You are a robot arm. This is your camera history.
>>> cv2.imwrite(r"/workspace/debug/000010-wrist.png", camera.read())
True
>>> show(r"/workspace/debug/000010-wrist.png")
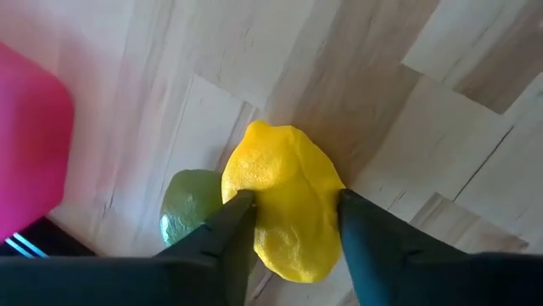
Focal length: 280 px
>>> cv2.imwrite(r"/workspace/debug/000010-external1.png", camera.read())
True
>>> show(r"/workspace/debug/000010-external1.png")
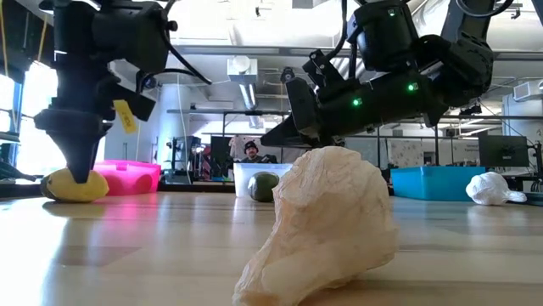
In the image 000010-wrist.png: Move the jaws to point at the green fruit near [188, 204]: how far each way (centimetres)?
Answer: left: 4.4, down: 0.1
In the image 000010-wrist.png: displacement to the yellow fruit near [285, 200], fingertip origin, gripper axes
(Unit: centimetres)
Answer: left: 0.6, up: 0.9, back: 1.3
